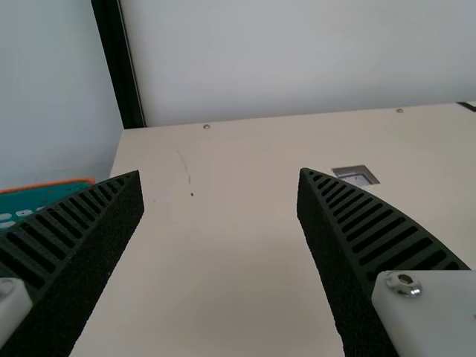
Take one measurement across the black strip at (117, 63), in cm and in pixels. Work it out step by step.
Real size ≈ 4.1 cm
Edge pixels: (108, 66), (130, 60)
Size in the image = √((130 - 108)² + (66 - 60)²) = 23 px
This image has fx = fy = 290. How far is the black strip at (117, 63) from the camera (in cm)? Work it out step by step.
Distance = focal length × real size / size in the image = 290 × 4.1 / 23 = 51.7 cm
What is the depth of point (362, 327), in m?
0.073
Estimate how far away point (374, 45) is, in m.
0.629
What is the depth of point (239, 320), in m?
0.285
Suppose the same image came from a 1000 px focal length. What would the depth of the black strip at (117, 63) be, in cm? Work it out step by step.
Distance = focal length × real size / size in the image = 1000 × 4.1 / 23 = 178.3 cm
